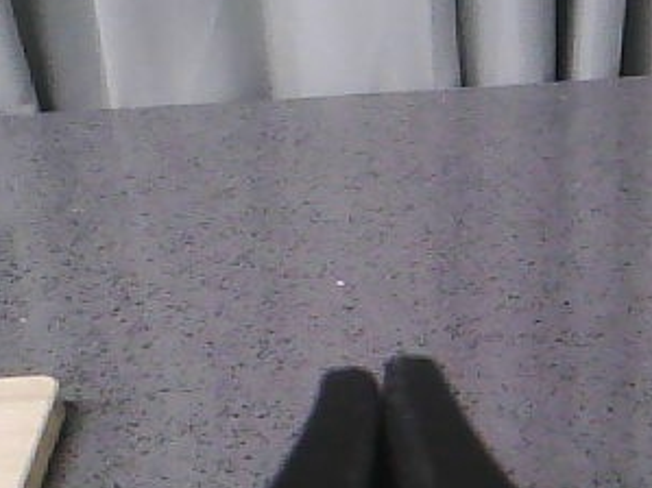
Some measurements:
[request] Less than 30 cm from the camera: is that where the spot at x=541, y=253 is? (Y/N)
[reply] N.
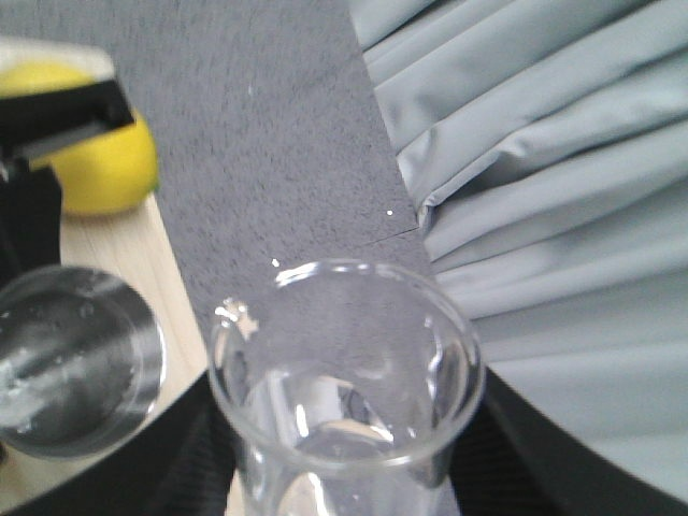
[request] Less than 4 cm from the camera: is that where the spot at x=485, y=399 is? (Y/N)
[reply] N.
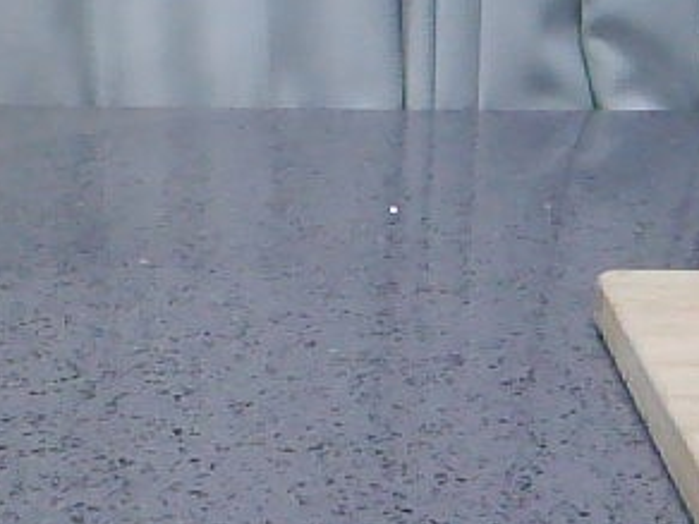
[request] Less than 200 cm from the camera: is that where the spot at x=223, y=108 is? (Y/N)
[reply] Y.
